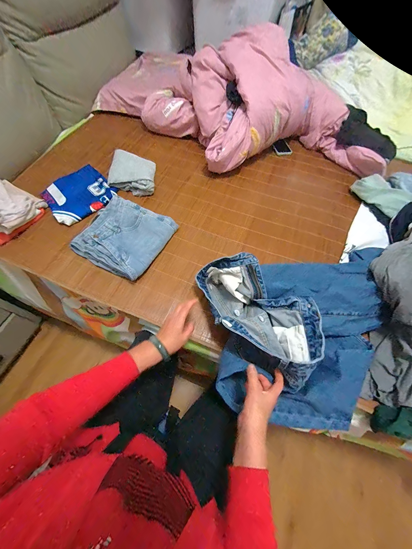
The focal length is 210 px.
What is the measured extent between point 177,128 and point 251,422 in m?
1.136

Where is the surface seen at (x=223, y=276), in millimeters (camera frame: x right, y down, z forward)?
(50, 4, 588)

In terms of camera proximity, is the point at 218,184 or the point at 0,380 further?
the point at 0,380

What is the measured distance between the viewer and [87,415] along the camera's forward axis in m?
0.380

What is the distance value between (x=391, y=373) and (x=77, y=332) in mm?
1342

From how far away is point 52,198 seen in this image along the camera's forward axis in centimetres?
75.0

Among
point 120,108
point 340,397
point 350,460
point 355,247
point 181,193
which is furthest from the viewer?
point 120,108

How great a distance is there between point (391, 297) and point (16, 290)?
1.419 metres

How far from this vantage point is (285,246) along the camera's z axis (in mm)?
735

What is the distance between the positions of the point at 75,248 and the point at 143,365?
48.4cm

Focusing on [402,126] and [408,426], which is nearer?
[408,426]

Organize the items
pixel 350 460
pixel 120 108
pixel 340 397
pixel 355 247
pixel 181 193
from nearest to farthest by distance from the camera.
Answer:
pixel 340 397 → pixel 355 247 → pixel 181 193 → pixel 350 460 → pixel 120 108

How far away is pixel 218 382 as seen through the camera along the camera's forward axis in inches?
19.90

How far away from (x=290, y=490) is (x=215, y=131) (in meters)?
1.593

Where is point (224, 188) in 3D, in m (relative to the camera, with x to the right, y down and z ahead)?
(0.075, -0.355, 0.862)

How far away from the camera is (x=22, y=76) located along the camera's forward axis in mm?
765

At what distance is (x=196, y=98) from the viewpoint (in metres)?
0.910

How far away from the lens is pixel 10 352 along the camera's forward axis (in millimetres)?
981

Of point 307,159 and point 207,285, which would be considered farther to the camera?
point 307,159

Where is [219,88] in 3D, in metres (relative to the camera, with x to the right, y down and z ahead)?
(0.056, -0.758, 0.849)

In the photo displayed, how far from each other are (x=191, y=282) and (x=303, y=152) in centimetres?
87.9

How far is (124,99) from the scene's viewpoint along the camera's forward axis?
1.036m

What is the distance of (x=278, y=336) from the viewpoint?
0.511 m
